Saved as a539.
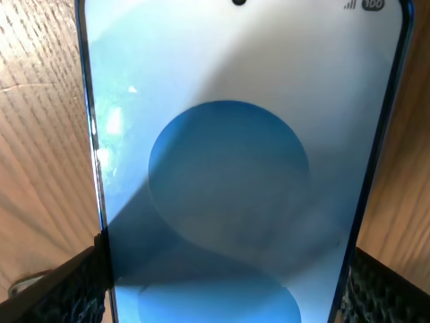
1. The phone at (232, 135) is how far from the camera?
74 millimeters or so.
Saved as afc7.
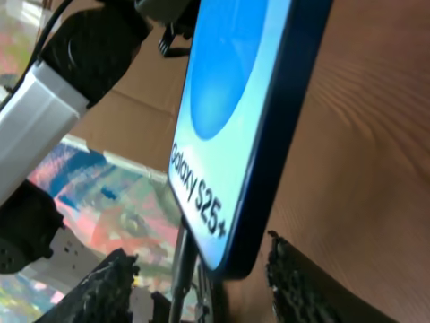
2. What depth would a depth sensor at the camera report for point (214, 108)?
About 86 millimeters from the camera.
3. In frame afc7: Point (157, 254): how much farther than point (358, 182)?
Point (157, 254) is 728 millimeters farther back.
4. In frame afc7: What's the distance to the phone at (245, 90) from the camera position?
Estimated at 69 millimeters.
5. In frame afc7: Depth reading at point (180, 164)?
It's roughly 109 millimeters from the lens.
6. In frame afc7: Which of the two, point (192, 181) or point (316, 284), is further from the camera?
Point (192, 181) lies farther out.
